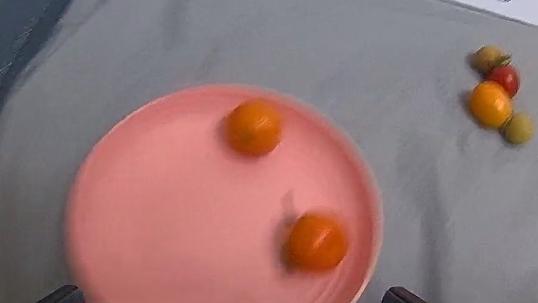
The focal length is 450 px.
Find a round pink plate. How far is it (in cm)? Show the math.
Pixel: (152, 237)
Edge pixels: (65, 218), (380, 234)
Span in pixels = sqrt((380 - 65)^2 + (234 - 218)^2) = 315 px
Physical span ≈ 19.7 cm
Depth = focal length * physical span / span in pixels = 450 * 19.7 / 315 = 28.1 cm
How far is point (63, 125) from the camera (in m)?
0.326
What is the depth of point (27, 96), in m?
0.333
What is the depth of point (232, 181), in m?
0.312
